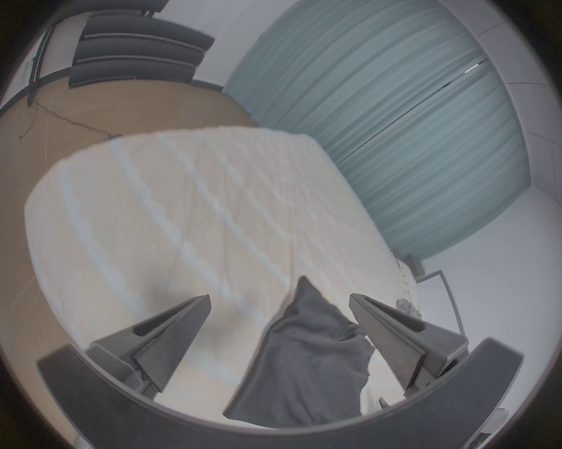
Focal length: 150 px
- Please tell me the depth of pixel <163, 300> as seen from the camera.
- 11.3 centimetres
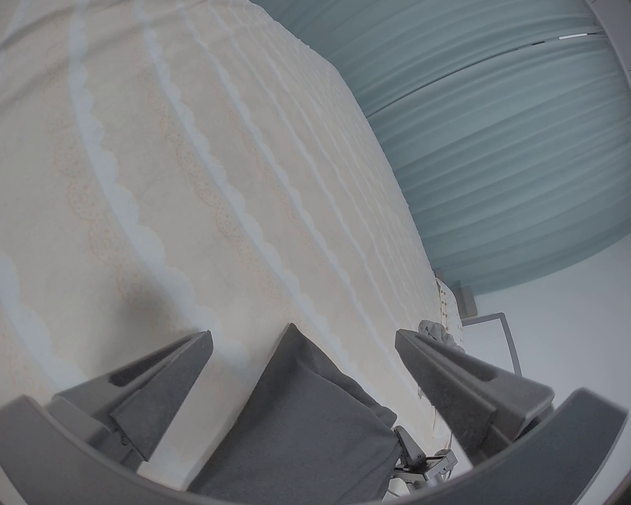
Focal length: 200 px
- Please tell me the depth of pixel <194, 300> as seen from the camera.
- 10.7 centimetres
